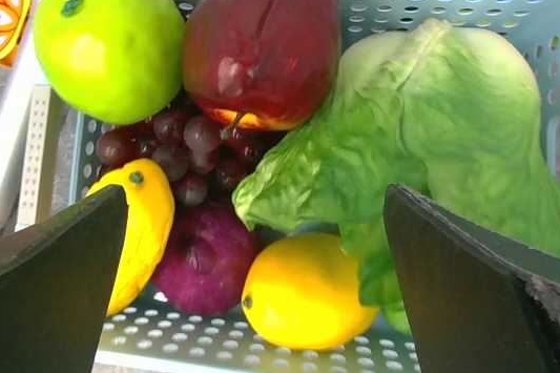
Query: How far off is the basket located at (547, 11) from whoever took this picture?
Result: roughly 9.2 in
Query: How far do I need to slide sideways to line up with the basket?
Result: right: 6.0 in
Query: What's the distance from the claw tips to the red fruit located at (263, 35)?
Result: roughly 2.9 in
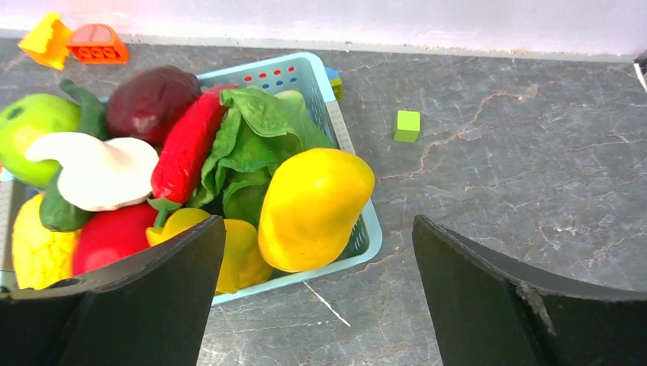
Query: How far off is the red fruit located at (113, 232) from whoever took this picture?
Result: roughly 8.3 in
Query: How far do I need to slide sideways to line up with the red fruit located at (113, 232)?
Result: left: 5.2 in
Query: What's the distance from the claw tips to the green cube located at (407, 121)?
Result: roughly 9.6 in
